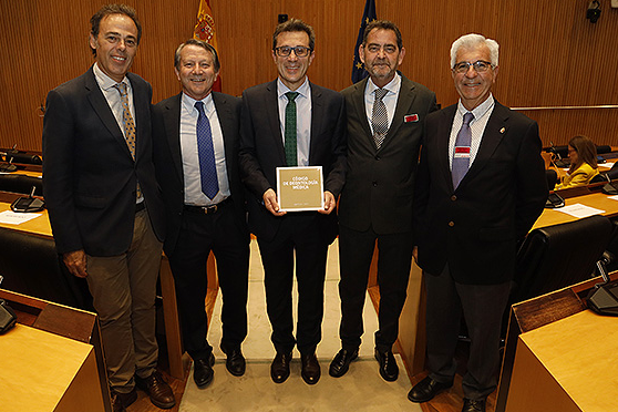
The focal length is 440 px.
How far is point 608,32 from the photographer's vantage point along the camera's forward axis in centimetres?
705

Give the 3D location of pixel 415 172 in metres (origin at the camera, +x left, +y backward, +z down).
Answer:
(-0.56, -2.28, -0.18)

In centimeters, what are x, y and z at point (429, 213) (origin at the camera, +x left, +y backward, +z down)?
(-59, -215, 4)

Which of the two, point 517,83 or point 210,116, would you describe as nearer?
point 210,116

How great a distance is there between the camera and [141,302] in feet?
7.47

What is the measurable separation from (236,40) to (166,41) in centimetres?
105

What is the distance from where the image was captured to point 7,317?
1.48 metres

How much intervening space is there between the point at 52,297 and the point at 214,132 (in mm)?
1123

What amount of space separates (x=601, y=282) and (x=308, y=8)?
223 inches

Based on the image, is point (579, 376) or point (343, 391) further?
point (343, 391)

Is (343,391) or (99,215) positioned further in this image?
(343,391)

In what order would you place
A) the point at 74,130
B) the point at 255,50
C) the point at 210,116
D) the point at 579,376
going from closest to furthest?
the point at 579,376, the point at 74,130, the point at 210,116, the point at 255,50

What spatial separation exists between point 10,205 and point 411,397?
2.81m

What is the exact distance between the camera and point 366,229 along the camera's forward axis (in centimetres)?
231

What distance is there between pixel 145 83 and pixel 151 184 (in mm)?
516

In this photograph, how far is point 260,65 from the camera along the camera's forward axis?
6494 millimetres

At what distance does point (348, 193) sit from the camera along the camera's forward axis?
2315 millimetres

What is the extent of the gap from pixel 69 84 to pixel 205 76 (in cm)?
61

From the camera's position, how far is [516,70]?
7.00 meters

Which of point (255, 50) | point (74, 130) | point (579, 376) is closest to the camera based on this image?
point (579, 376)

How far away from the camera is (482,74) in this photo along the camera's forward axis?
1881mm

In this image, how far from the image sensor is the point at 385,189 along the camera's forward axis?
87.7 inches

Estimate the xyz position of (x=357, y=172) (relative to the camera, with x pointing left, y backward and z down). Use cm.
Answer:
(-25, -227, -18)
